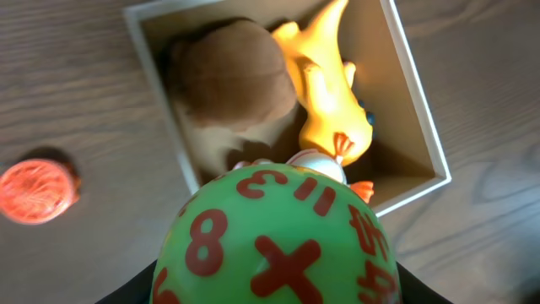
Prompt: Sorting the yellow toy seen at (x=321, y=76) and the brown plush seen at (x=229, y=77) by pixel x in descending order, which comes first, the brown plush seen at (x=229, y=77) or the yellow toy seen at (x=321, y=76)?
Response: the yellow toy

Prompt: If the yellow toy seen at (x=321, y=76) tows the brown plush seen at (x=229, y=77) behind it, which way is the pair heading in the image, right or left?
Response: right

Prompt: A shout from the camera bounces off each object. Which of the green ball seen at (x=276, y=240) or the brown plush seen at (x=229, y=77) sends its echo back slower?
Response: the brown plush

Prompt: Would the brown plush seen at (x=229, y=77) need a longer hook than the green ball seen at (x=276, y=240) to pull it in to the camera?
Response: yes

